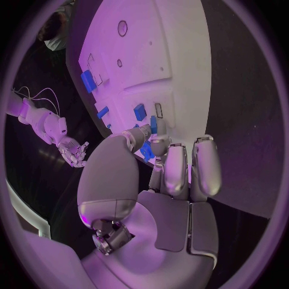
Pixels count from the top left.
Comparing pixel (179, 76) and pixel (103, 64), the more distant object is pixel (103, 64).
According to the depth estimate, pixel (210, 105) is 81mm from the camera.
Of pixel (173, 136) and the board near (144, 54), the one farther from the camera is pixel (173, 136).
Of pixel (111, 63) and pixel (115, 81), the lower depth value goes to pixel (111, 63).
